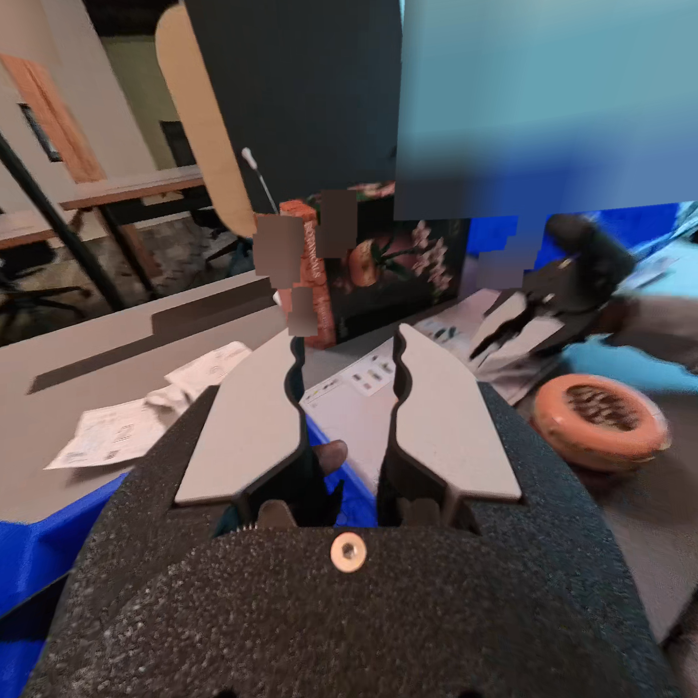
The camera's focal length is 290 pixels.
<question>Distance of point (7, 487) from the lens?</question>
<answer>304 millimeters.</answer>
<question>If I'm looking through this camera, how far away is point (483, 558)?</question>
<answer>49 millimeters.</answer>
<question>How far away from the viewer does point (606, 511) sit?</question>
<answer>234 millimeters.</answer>
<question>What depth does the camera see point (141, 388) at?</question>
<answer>405 millimeters.</answer>
